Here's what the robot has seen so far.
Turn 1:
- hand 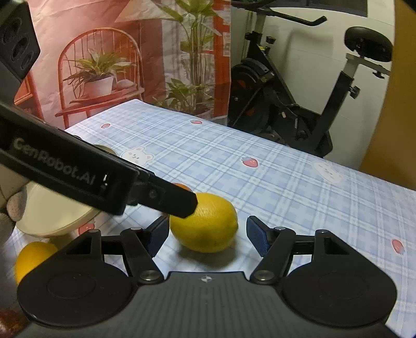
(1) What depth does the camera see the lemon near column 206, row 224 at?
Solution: 15.4 centimeters
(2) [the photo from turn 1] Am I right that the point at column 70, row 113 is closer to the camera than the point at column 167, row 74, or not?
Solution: yes
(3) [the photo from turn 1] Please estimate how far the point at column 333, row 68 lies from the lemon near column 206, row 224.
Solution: 115.7 centimeters
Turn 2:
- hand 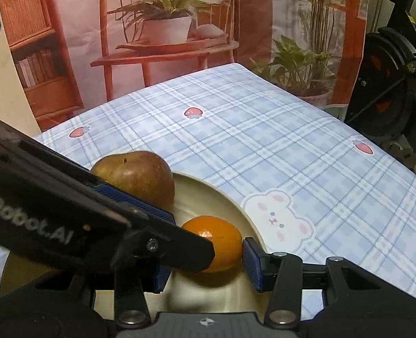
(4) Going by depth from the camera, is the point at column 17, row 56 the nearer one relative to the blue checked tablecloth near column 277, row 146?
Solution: no
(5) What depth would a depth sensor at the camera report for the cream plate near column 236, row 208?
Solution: 17.6 centimeters
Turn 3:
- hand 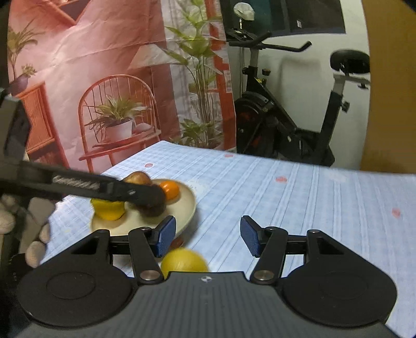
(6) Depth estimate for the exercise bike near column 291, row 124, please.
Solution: 103.6 centimeters
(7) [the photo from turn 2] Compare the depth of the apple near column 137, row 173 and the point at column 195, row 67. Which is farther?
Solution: the point at column 195, row 67
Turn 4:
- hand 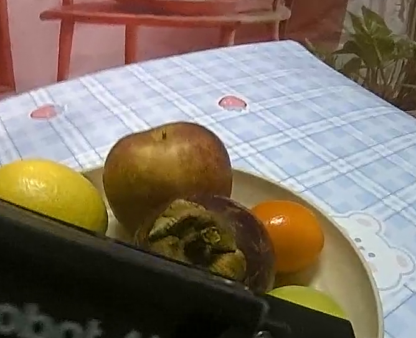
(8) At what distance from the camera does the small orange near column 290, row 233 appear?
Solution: 21.3 centimeters
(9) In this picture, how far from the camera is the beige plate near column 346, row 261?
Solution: 21.3 centimeters
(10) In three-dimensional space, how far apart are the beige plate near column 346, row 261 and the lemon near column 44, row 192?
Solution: 14.2 centimeters
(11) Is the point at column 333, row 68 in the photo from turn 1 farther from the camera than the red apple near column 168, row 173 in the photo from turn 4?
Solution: yes
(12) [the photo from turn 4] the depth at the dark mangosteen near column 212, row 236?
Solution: 16.6 centimeters
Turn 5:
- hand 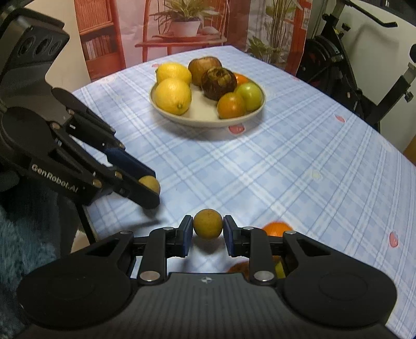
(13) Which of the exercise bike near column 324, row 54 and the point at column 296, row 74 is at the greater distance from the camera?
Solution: the point at column 296, row 74
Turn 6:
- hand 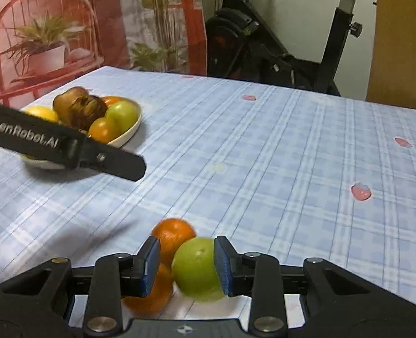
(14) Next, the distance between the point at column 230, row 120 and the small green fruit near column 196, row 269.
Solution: 30.4 centimeters
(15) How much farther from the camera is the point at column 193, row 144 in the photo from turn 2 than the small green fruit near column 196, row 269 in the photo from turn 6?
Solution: 12.6 centimeters
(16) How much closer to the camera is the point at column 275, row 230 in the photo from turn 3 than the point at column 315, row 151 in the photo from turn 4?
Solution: 25.3 centimeters
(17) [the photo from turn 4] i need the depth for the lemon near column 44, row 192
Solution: 19.3 centimeters
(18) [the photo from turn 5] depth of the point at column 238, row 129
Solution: 28.9 centimeters
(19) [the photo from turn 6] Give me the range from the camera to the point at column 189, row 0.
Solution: 113.2 centimeters
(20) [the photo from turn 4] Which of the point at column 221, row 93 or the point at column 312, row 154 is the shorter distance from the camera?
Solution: the point at column 312, row 154
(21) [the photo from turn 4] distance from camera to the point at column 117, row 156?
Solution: 22.3 centimeters
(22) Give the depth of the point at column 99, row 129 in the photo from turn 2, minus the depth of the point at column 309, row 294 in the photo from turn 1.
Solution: 27.3 centimeters
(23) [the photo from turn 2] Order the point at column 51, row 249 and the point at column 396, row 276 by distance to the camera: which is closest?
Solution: the point at column 51, row 249
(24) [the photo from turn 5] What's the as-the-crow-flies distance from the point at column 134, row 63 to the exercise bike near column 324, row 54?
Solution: 109.1 centimeters
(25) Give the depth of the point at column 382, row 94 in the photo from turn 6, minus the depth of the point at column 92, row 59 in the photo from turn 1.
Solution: -10.1 centimeters
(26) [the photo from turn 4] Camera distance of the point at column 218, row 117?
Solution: 38.0 centimeters
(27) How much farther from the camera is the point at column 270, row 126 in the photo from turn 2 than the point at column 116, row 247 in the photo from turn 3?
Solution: 22.2 centimeters
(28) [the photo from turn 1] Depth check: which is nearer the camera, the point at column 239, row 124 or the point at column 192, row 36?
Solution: the point at column 192, row 36
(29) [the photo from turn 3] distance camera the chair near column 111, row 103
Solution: 83.2 centimeters
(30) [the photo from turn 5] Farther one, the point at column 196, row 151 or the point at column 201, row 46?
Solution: the point at column 201, row 46
